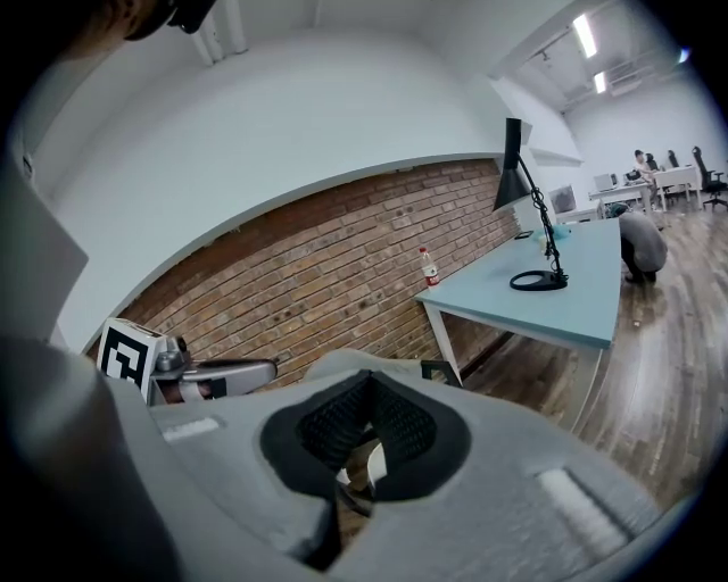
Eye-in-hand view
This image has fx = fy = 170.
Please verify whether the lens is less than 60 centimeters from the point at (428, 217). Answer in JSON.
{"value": false}
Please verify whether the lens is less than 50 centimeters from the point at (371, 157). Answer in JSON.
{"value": false}
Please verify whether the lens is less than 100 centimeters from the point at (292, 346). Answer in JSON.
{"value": true}
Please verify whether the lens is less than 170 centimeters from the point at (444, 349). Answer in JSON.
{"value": true}
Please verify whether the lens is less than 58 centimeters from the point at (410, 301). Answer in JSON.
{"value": false}
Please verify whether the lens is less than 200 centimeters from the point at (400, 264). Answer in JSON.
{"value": true}
